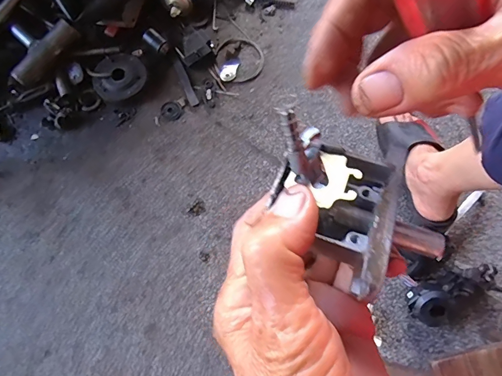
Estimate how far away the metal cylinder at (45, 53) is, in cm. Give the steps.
Edge pixels: (70, 25), (17, 82)
Physical size ≈ 15.1 cm
Apparent size = sqrt((70 - 17)^2 + (82 - 25)^2) = 78 px
Focal length ≈ 370 px
Distance = focal length * physical size / apparent size = 370 * 15.1 / 78 = 71.6 cm
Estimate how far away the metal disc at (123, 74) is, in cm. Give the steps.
Edge pixels: (92, 77), (147, 77)
Physical size ≈ 10.6 cm
Apparent size = 147 - 92 = 55 px
Distance = focal length * physical size / apparent size = 370 * 10.6 / 55 = 71.3 cm
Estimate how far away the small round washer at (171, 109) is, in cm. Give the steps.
Edge pixels: (160, 110), (183, 110)
Physical size ≈ 4.4 cm
Apparent size = 183 - 160 = 23 px
Distance = focal length * physical size / apparent size = 370 * 4.4 / 23 = 70.8 cm
